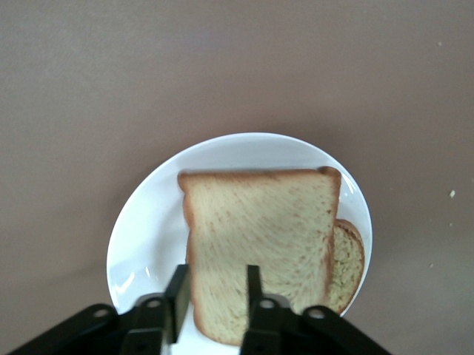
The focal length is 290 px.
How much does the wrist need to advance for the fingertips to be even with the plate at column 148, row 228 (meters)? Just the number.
0.059

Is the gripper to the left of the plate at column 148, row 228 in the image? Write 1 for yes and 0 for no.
0

